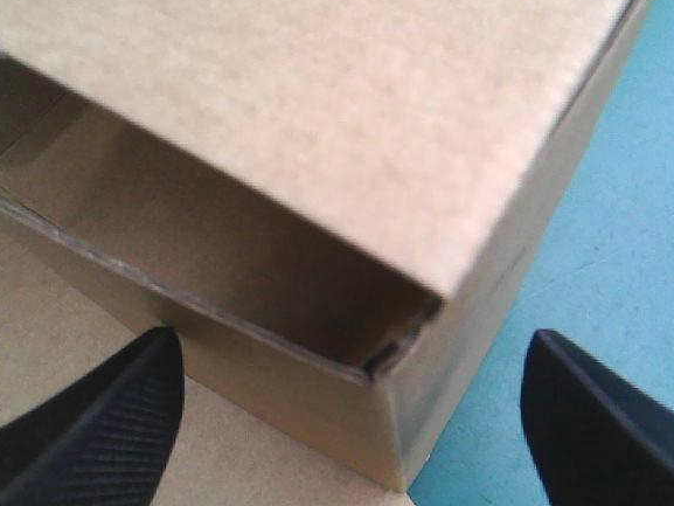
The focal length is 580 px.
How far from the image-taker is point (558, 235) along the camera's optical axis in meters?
0.276

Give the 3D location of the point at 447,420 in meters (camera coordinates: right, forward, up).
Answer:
(0.046, 0.242, -0.068)

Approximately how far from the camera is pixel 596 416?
9.2 centimetres

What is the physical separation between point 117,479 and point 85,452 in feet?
0.046

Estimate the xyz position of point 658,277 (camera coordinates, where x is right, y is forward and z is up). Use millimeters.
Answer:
(146, 264, -11)

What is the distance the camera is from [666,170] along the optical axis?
283mm

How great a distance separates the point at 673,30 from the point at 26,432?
0.358 m

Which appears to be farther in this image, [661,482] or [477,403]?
[477,403]

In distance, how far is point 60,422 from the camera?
8.4cm

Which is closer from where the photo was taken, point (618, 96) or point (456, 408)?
point (456, 408)

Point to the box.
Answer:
[301, 81]

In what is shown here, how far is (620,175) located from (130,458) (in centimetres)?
26.5

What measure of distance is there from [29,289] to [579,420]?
0.879ft

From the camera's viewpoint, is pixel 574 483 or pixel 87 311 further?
pixel 87 311

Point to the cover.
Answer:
(440, 116)

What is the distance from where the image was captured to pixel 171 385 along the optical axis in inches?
4.58

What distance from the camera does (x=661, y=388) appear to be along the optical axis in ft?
0.808

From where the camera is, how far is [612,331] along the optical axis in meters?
0.257

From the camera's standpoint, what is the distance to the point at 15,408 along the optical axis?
0.266 metres
